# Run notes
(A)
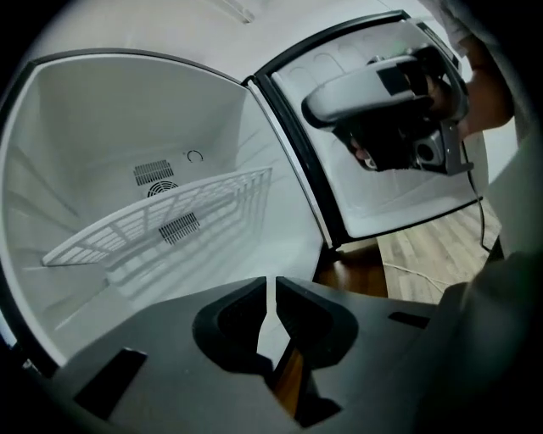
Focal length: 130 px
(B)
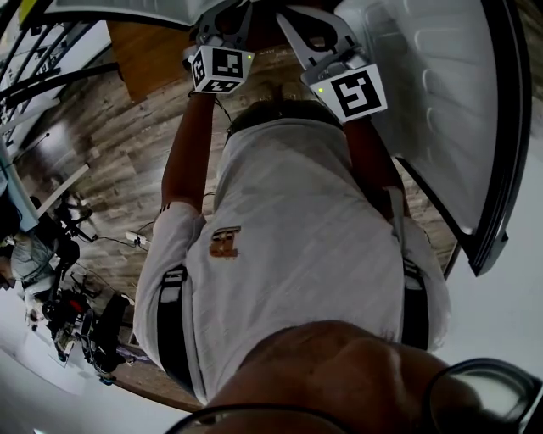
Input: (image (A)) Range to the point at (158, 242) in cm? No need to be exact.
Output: ~21 centimetres
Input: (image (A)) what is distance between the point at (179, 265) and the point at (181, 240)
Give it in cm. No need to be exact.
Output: ~5 centimetres
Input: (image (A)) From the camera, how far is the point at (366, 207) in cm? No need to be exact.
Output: ~23 centimetres
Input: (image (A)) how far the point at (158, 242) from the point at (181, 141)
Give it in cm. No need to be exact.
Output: ~25 centimetres
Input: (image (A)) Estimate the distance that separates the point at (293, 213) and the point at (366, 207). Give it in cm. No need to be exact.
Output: ~16 centimetres
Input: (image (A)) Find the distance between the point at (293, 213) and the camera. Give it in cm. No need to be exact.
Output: ~31 centimetres
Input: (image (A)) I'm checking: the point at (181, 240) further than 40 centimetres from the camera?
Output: No
